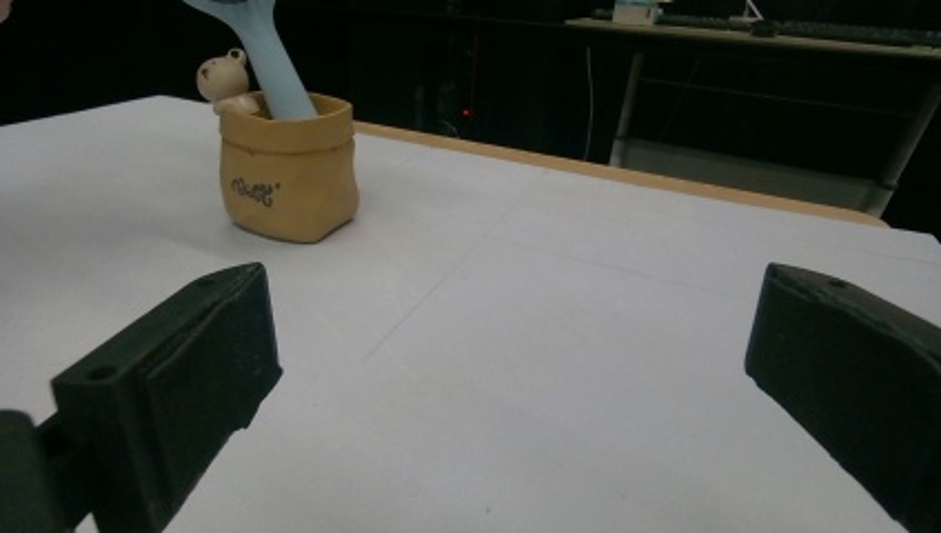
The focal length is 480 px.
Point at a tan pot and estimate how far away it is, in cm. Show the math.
Position in the image: (285, 169)
Endpoints: (220, 167), (351, 167)
Apparent size = 351 − 220 = 131 px
Actual size ≈ 7.8 cm
Distance from the camera = focal length × actual size ÷ apparent size = 480 × 7.8 ÷ 131 = 28.6 cm
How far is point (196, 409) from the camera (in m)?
0.068
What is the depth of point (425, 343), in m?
0.223
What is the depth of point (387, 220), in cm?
33.2
